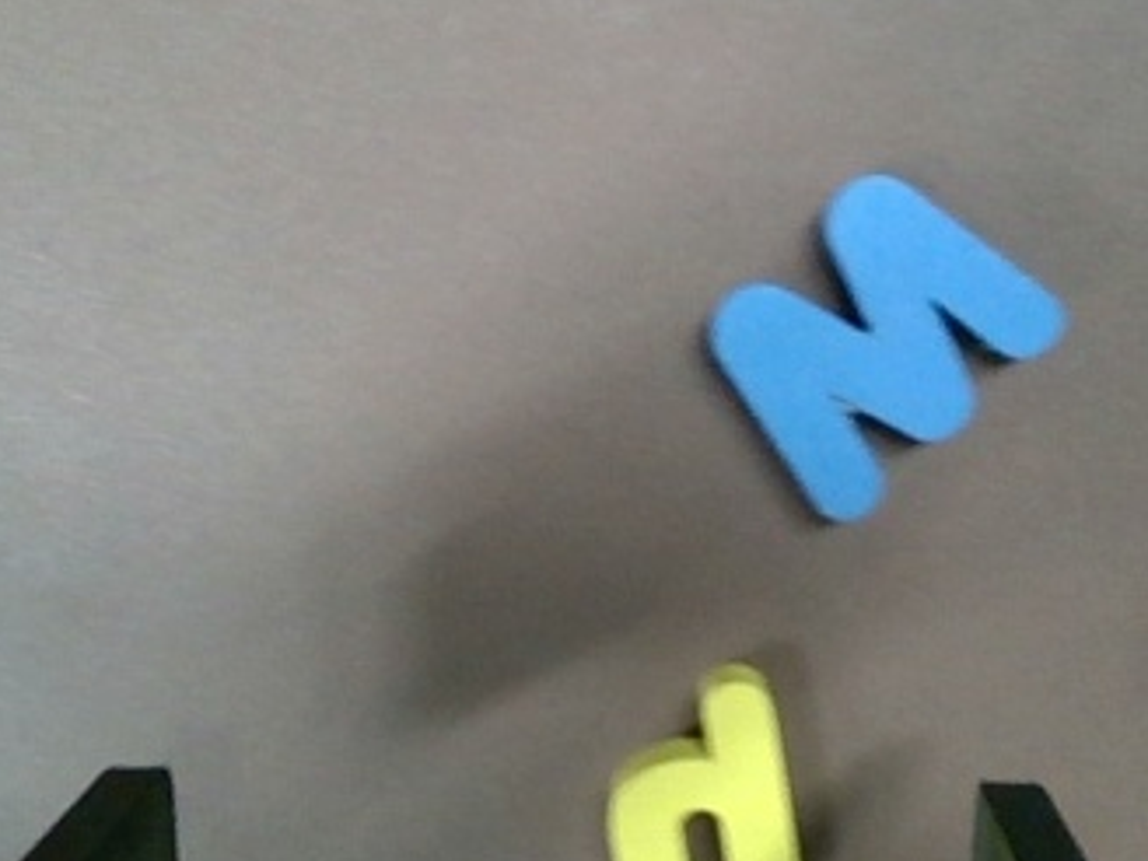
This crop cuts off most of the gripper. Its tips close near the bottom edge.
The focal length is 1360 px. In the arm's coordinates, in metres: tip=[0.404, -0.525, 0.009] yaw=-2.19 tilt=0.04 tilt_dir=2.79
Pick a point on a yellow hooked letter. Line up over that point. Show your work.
Yellow hooked letter: pixel (712, 803)
Where the gripper would land: (583, 782)
Offset right in the picture: about 0.017 m
Offset up in the picture: about 0.001 m
Picture right, in the arm's axes = (cos(yaw), sin(yaw)) = (cos(-2.19), sin(-2.19)) = (-0.580, -0.814)
Picture up, in the arm's axes = (-sin(yaw), cos(yaw)) = (0.814, -0.580)
Move = offset right * picture right + offset up * picture up = 0.017 * (-0.580, -0.814) + 0.001 * (0.814, -0.580) = (-0.009, -0.014) m
Target = tip + move = (0.404, -0.525) + (-0.009, -0.014) = (0.395, -0.539) m
Length of the move = sqrt((-0.009)^2 + (-0.014)^2) = 0.017 m
Already lined up (within 0.02 m)? 0.017 < 0.02, so yes
